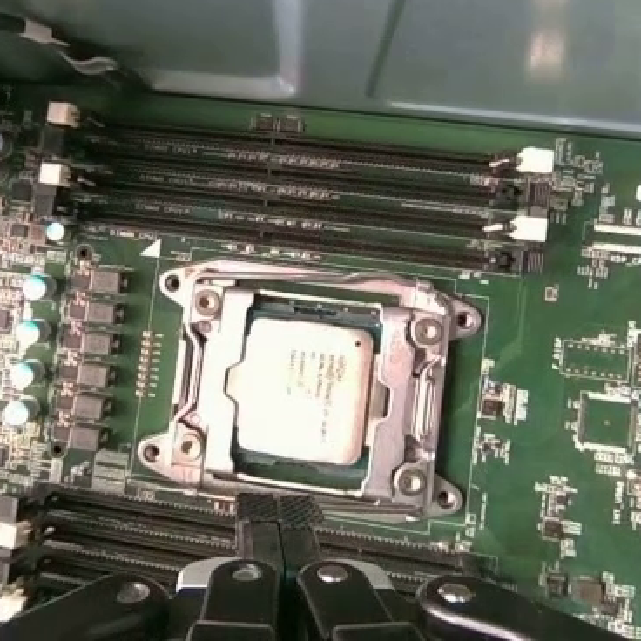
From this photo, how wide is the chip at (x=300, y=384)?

about 4.3 centimetres

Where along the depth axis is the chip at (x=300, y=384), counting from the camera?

about 21.4 centimetres

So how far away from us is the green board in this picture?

about 21.1 centimetres

